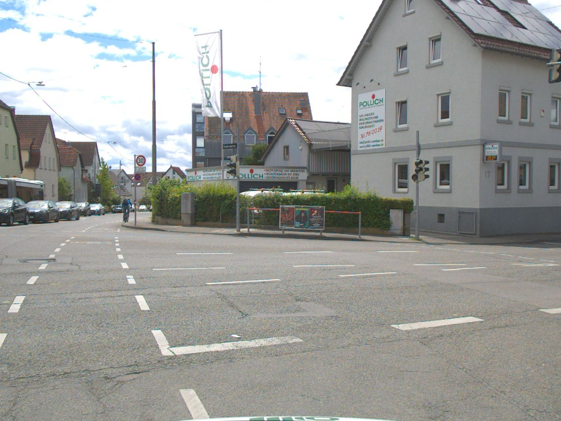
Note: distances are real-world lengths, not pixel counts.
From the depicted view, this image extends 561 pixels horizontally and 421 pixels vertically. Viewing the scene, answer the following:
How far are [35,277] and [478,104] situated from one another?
72.1 feet

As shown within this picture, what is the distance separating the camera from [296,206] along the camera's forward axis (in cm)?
2331

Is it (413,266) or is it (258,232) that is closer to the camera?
(413,266)

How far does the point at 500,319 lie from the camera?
7929 millimetres

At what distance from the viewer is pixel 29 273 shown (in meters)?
9.86

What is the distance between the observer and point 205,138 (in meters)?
64.9

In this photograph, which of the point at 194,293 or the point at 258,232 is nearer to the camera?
the point at 194,293

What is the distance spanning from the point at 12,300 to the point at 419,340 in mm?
5237

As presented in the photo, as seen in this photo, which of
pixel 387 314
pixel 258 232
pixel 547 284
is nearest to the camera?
pixel 387 314

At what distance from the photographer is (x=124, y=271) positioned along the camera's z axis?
412 inches

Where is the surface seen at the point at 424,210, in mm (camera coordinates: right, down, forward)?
(7262, 15, 28882)

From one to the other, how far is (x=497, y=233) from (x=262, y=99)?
142 feet

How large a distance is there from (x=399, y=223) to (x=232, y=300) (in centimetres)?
1767

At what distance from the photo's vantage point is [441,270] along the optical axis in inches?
479

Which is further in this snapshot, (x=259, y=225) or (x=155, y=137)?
(x=155, y=137)

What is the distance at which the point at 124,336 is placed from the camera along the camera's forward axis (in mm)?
5986

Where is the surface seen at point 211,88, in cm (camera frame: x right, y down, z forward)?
(-422, -709, 3451)

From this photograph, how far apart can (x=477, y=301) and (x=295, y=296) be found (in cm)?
295

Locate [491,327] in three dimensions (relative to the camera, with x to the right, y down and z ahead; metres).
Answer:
(2.74, 1.44, 7.43)

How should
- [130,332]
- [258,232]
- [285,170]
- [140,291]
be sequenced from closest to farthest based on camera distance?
[130,332]
[140,291]
[258,232]
[285,170]

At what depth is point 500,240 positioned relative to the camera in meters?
24.1

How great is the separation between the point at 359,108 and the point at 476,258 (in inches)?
740

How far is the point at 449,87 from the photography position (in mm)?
26818
